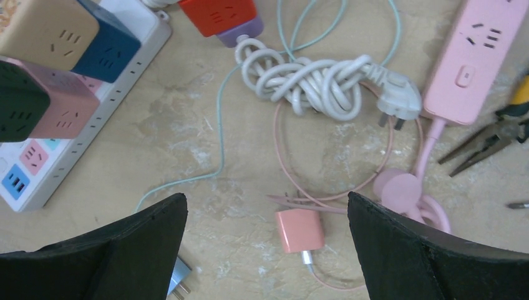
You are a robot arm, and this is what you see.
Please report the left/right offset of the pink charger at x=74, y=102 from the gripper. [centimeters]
left by 20
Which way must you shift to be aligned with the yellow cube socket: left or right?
left
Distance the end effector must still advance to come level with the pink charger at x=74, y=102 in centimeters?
15
